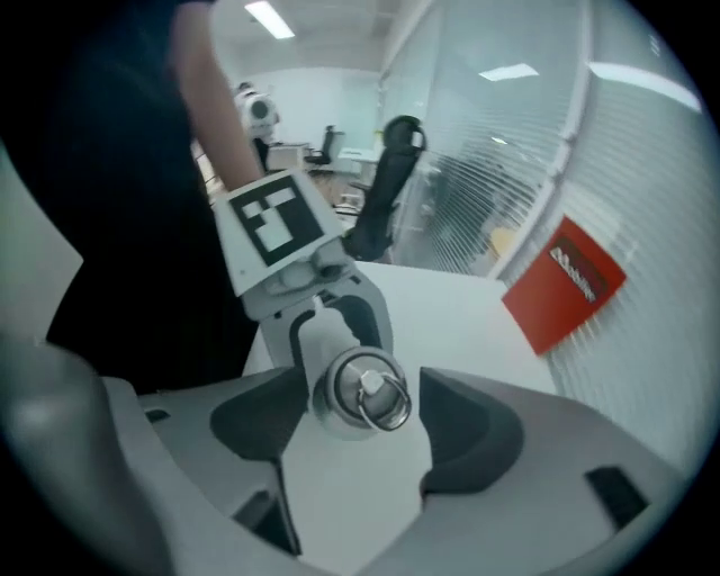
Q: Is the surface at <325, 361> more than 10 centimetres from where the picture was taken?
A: yes
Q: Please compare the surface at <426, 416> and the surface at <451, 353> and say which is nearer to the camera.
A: the surface at <426, 416>
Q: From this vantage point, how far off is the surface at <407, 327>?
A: about 28.6 centimetres
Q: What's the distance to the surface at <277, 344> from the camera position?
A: about 12.5 centimetres
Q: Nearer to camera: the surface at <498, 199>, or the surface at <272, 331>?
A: the surface at <272, 331>
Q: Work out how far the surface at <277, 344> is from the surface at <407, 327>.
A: about 22.2 centimetres
